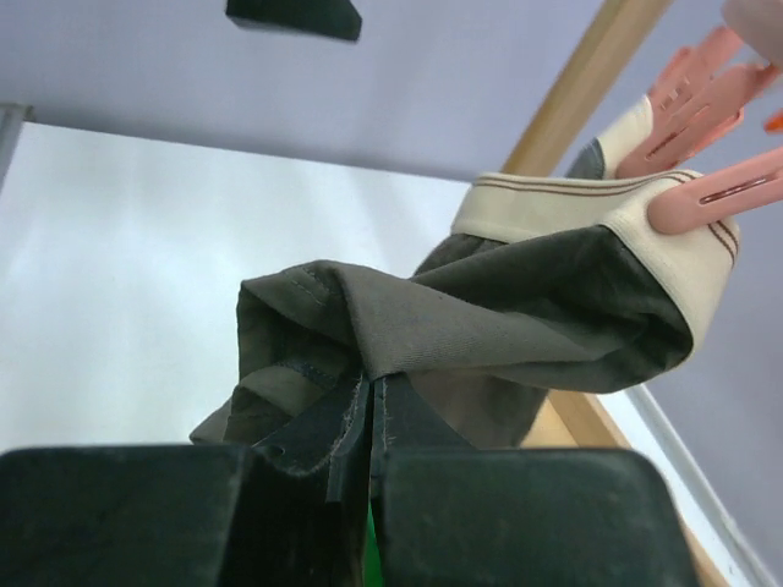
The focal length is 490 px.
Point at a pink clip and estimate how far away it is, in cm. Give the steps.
Position in the image: (746, 186)
Edge pixels: (711, 174), (727, 215)
Apparent size = √((727 − 711)² + (215 − 174)²) = 44 px
Physical size ≈ 1.4 cm
Depth = focal length × physical size ÷ apparent size = 490 × 1.4 ÷ 44 = 15.6 cm
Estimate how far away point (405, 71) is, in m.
0.702
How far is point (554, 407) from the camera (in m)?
0.548
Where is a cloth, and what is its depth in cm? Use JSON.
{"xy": [553, 287], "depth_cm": 17.1}
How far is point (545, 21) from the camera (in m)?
0.708
